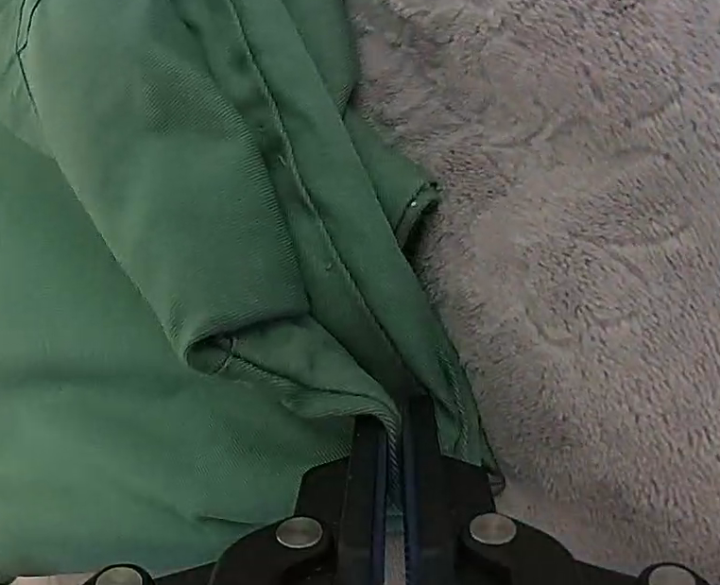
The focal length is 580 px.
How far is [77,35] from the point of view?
0.120 metres

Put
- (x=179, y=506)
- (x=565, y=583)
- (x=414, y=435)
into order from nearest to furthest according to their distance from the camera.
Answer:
(x=565, y=583), (x=414, y=435), (x=179, y=506)

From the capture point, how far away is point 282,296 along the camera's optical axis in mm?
111

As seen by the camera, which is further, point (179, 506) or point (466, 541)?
point (179, 506)

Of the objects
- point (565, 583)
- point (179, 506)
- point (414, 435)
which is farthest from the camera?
point (179, 506)

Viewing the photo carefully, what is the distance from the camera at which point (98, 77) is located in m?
0.119

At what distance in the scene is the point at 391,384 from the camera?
11.3 centimetres

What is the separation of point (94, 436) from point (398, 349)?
106mm

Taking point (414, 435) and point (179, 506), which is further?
point (179, 506)

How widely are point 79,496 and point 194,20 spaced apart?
15.0 cm

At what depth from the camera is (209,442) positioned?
0.454ft

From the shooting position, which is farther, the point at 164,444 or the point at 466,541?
the point at 164,444

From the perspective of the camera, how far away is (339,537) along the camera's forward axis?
0.080m

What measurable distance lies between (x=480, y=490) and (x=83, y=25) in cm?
13.3

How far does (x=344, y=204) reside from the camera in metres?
0.115

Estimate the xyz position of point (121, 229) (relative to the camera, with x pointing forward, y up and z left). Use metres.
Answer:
(0.121, 0.013, 0.053)

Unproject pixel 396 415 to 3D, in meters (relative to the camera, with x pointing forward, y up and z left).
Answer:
(0.106, -0.023, -0.007)

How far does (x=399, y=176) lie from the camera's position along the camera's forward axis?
0.390 ft

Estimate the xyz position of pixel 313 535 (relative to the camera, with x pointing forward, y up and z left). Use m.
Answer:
(0.078, -0.035, 0.007)

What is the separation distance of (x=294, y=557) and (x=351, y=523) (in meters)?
0.012

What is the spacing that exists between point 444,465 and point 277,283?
1.83 inches

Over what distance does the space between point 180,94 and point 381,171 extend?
0.047 meters

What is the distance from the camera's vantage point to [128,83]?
4.62 inches
